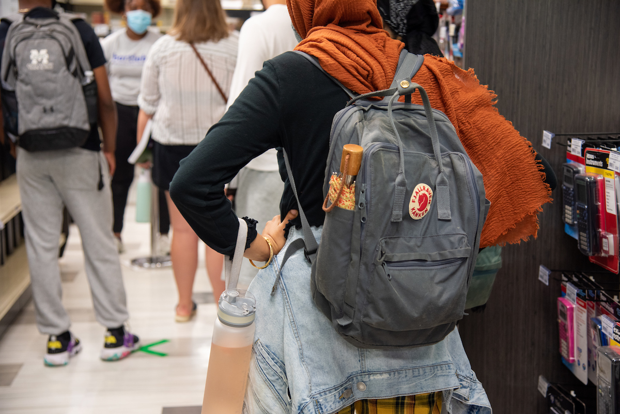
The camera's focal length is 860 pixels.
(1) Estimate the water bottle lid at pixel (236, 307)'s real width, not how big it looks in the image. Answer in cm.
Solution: The water bottle lid at pixel (236, 307): about 7.0 cm.
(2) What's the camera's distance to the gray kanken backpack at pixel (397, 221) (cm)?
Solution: Around 147.2 cm.
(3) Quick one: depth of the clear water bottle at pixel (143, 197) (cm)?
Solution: I'd estimate 377.1 cm.
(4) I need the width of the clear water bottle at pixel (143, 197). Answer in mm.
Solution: I'd estimate 62 mm.
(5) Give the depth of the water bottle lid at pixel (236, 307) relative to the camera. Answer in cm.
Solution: 160.8 cm.
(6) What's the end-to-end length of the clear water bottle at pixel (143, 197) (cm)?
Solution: It comes to about 23.6 cm.
